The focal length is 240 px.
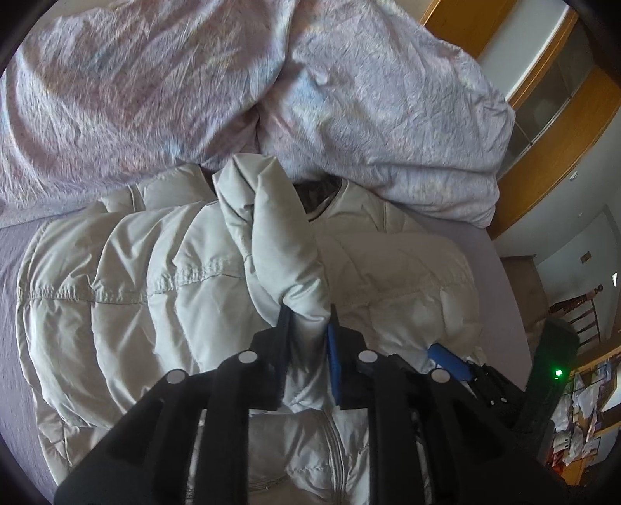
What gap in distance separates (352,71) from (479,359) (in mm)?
438

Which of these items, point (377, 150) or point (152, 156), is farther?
point (377, 150)

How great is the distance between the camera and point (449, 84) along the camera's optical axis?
0.25 m

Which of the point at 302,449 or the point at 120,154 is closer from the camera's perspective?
the point at 302,449

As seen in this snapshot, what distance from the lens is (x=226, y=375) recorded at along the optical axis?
63 millimetres

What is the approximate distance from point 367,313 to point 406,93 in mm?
290

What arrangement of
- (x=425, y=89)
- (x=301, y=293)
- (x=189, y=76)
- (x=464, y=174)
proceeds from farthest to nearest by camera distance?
(x=464, y=174)
(x=425, y=89)
(x=189, y=76)
(x=301, y=293)

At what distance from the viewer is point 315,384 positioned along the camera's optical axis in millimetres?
97

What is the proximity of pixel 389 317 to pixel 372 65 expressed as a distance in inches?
12.17

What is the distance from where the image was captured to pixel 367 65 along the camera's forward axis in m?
0.23

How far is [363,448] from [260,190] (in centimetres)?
22.2

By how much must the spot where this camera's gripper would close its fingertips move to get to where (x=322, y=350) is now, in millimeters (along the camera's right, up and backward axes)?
(6, -8, 32)

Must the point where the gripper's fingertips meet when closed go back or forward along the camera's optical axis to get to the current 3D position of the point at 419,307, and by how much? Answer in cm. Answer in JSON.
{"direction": "forward", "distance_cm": 10.8}

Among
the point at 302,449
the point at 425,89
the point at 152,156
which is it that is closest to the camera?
the point at 302,449

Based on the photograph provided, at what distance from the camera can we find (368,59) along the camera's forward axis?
0.735ft

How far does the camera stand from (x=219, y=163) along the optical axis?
26.3 cm

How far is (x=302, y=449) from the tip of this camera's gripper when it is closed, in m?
0.12

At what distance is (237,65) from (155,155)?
5.63 inches

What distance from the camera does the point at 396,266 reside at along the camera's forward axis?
0.26 meters

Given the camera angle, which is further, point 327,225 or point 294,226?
point 327,225

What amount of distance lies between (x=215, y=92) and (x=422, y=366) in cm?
38.4

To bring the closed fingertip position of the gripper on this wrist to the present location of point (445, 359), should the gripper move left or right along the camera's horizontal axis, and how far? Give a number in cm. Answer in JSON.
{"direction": "right", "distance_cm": 14.0}

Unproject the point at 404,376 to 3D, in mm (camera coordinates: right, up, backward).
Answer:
(30, -39, -64)

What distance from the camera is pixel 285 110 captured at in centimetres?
26.0

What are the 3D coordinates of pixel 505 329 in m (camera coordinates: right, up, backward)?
(0.392, -0.151, -0.336)

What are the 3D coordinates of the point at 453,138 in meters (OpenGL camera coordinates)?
(0.239, 0.189, -0.308)

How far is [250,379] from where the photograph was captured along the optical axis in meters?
0.07
